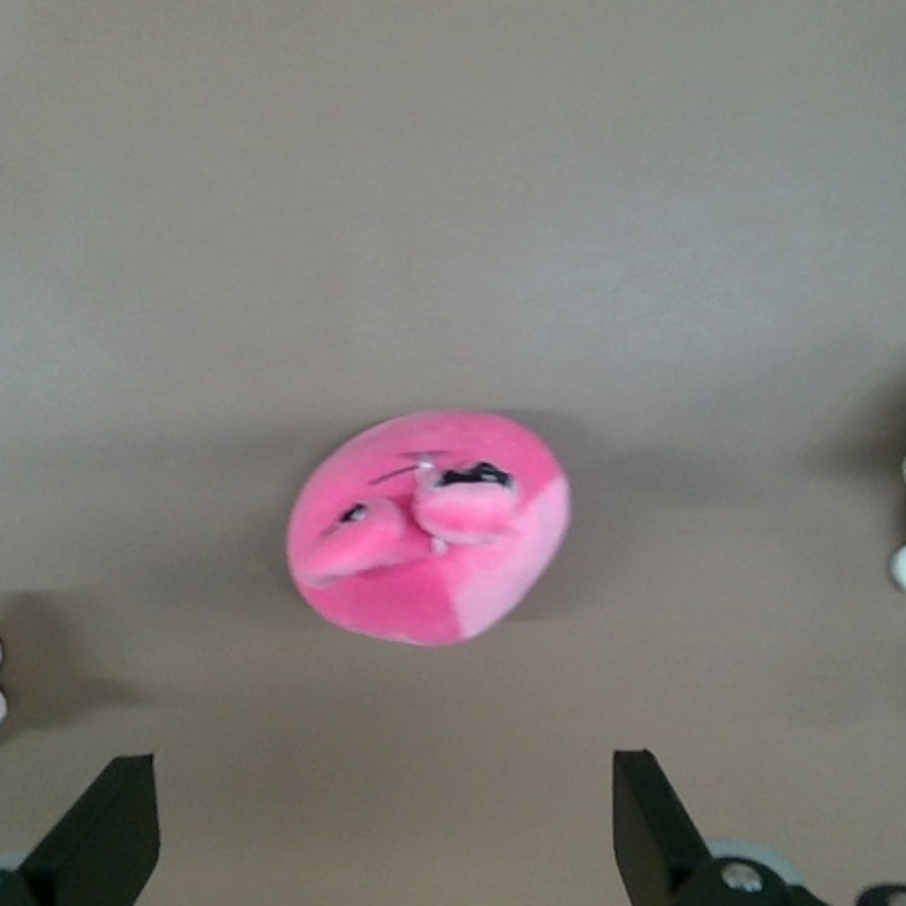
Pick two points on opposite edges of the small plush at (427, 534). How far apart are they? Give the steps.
Actual size ≈ 14.7 cm
Edge pixels: (427, 411), (427, 644)
Apparent size = 644 - 411 = 233 px
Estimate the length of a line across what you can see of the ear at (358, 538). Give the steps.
Actual size ≈ 5.8 cm
Edge pixels: (299, 556), (407, 524)
Apparent size = √((407 - 299)² + (556 - 524)²) = 113 px
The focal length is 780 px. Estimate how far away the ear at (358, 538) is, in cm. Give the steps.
Distance from the camera = focal length · actual size / apparent size = 780 · 5.8 / 113 = 40.0 cm
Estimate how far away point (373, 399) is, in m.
0.57
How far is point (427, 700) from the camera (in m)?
0.61
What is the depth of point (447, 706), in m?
0.61
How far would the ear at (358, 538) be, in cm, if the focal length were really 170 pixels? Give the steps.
Distance from the camera = focal length · actual size / apparent size = 170 · 5.8 / 113 = 8.7 cm
